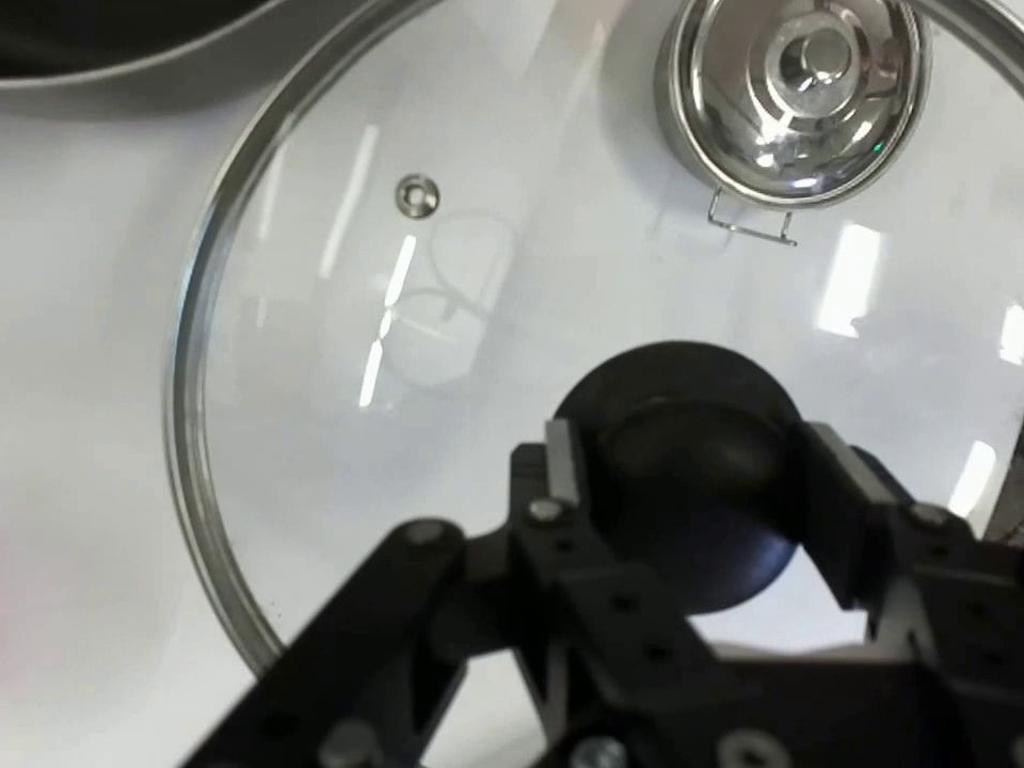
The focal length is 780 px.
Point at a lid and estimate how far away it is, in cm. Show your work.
Position in the image: (792, 73)
Endpoints: (660, 102), (918, 102)
Apparent size = 918 - 660 = 258 px
Physical size: about 9.8 cm
Distance = focal length * physical size / apparent size = 780 * 9.8 / 258 = 29.6 cm
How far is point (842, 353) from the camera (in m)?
0.352
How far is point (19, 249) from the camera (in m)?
0.293
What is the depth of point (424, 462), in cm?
33.0
